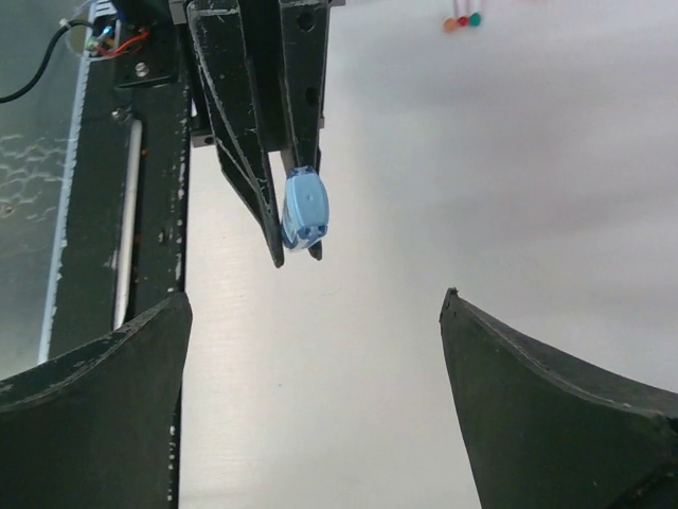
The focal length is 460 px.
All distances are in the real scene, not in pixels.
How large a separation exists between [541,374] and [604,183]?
357mm

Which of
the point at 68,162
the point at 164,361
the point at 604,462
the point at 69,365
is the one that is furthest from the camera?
the point at 68,162

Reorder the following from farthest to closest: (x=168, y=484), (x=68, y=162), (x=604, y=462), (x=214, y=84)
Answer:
(x=68, y=162), (x=168, y=484), (x=214, y=84), (x=604, y=462)

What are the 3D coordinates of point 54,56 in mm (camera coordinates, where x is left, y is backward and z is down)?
(327, -507, -227)

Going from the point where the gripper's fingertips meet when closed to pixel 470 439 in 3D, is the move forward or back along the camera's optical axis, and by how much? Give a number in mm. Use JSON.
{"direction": "back", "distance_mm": 27}

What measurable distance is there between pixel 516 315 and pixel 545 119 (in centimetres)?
18.2

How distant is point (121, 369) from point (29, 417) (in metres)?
0.03

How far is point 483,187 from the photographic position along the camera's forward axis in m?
0.40

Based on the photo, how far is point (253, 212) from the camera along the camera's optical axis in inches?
9.72

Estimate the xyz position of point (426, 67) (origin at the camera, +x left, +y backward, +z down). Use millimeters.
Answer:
(-84, -446, -181)

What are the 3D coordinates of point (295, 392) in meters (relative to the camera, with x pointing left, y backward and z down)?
(0.035, -0.357, 0.108)

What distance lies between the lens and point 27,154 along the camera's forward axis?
1.521 ft

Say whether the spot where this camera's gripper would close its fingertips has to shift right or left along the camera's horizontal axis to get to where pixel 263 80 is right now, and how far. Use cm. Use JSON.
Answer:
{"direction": "left", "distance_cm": 3.0}

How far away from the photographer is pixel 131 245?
415 mm

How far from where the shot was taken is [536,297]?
0.36 meters

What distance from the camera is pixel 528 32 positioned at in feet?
1.46

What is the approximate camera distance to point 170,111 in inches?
18.21

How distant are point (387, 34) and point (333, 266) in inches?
9.92

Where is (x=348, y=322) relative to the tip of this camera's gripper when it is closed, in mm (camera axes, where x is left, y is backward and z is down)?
(-15, -222, 38)

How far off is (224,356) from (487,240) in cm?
23.7

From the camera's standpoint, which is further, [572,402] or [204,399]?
[204,399]

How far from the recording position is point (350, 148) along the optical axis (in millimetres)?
425

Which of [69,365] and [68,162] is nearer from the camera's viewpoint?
[69,365]

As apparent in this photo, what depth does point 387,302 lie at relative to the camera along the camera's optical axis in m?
0.37

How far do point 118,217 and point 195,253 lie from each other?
8.8 cm

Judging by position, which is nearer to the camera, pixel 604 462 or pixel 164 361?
pixel 604 462

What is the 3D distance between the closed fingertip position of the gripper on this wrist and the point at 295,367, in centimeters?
22.8
